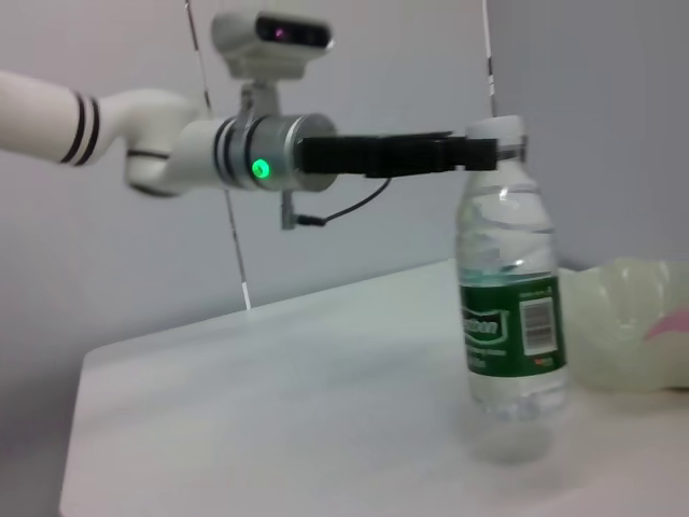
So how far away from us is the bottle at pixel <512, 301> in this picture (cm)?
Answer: 37.5 cm
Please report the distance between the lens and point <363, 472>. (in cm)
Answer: 45.1 cm
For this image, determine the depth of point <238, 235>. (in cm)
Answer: 89.4 cm
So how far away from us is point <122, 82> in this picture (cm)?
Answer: 81.7 cm
